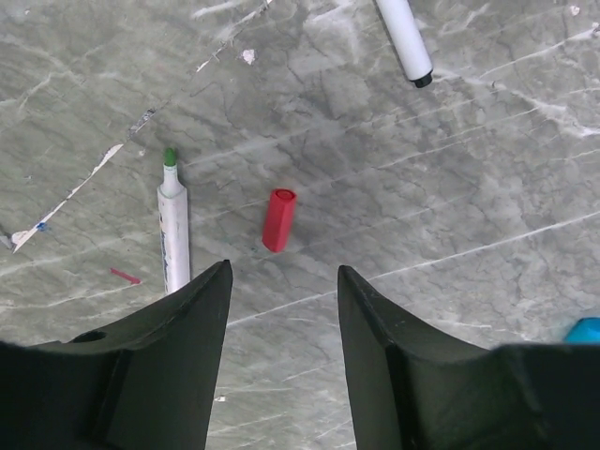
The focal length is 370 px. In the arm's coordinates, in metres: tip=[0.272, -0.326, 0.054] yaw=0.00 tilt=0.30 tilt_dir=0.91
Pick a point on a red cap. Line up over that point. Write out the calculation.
Red cap: pixel (278, 220)
Where the gripper would land: (273, 220)
Gap right in the picture: about 0.002 m
Gap up in the picture: about 0.000 m
Picture right, in the arm's axes = (cos(yaw), sin(yaw)) = (cos(0.00), sin(0.00)) = (1.000, 0.000)
Picture up, in the arm's axes = (-sin(yaw), cos(yaw)) = (0.000, 1.000)
Move = gap right * picture right + gap up * picture up = 0.002 * (1.000, 0.000) + 0.000 * (0.000, 1.000) = (0.002, 0.000) m
Target = tip + move = (0.272, -0.326) + (0.002, 0.000) = (0.274, -0.326) m
Length of the move = sqrt(0.002^2 + 0.000^2) = 0.002 m
Lined up to begin with (within 0.02 m)? 0.002 < 0.02, so yes
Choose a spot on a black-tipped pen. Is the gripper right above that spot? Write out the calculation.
Black-tipped pen: pixel (405, 39)
Where the gripper would land: (273, 220)
Gap right in the picture: about 0.052 m
Gap up in the picture: about 0.078 m
Picture right, in the arm's axes = (cos(yaw), sin(yaw)) = (cos(0.00), sin(0.00)) = (1.000, 0.000)
Picture up, in the arm's axes = (-sin(yaw), cos(yaw)) = (0.000, 1.000)
Move = gap right * picture right + gap up * picture up = 0.052 * (1.000, 0.000) + 0.078 * (0.000, 1.000) = (0.052, 0.078) m
Target = tip + move = (0.272, -0.326) + (0.052, 0.078) = (0.324, -0.248) m
Length of the move = sqrt(0.052^2 + 0.078^2) = 0.094 m
Lined up (within 0.02 m)? 0.094 >= 0.02, so no
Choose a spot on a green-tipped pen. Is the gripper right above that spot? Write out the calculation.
Green-tipped pen: pixel (171, 230)
Where the gripper would land: (273, 220)
Gap right in the picture: about -0.048 m
Gap up in the picture: about 0.002 m
Picture right, in the arm's axes = (cos(yaw), sin(yaw)) = (cos(0.00), sin(0.00)) = (1.000, 0.000)
Picture up, in the arm's axes = (-sin(yaw), cos(yaw)) = (0.000, 1.000)
Move = gap right * picture right + gap up * picture up = -0.048 * (1.000, 0.000) + 0.002 * (0.000, 1.000) = (-0.048, 0.002) m
Target = tip + move = (0.272, -0.326) + (-0.048, 0.002) = (0.224, -0.324) m
Length of the move = sqrt((-0.048)^2 + 0.002^2) = 0.048 m
Lined up (within 0.02 m)? 0.048 >= 0.02, so no
